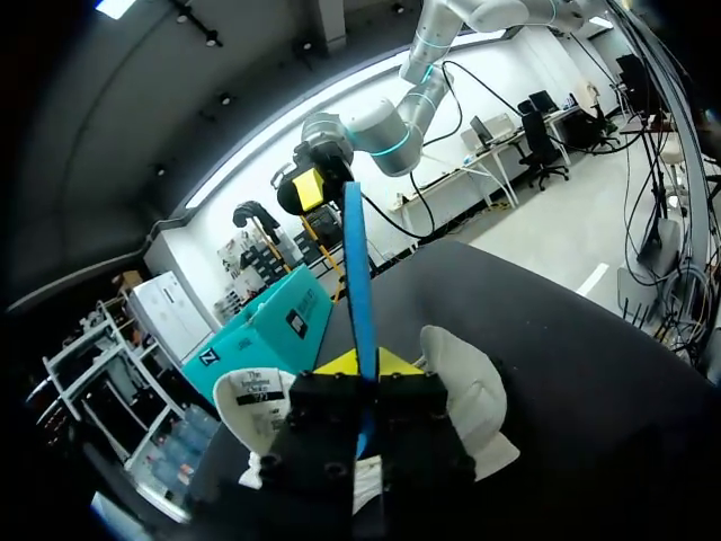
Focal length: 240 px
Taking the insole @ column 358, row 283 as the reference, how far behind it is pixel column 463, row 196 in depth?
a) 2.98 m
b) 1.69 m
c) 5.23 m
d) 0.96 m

a

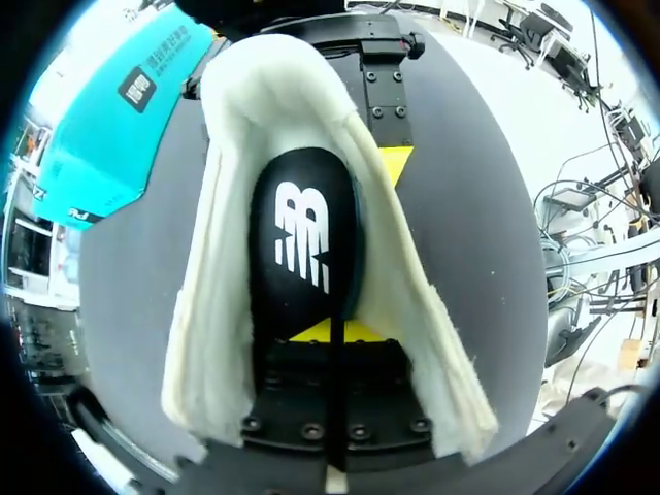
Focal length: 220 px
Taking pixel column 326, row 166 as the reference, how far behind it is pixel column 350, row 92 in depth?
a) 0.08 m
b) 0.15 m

a

